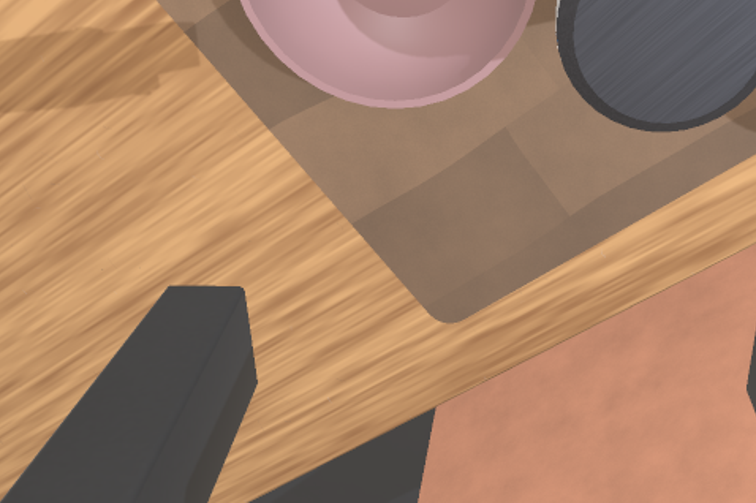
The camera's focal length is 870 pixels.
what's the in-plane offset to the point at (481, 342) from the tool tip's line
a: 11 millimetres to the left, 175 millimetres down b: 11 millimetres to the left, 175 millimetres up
a

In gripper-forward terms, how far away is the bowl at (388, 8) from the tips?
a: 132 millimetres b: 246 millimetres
b

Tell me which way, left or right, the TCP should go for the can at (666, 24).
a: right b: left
a

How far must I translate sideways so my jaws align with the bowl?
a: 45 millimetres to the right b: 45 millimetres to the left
b

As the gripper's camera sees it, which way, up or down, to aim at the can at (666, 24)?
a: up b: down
a

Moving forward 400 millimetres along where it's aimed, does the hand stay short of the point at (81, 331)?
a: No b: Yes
a

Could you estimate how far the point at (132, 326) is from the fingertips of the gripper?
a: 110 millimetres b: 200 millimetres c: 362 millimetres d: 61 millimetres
c

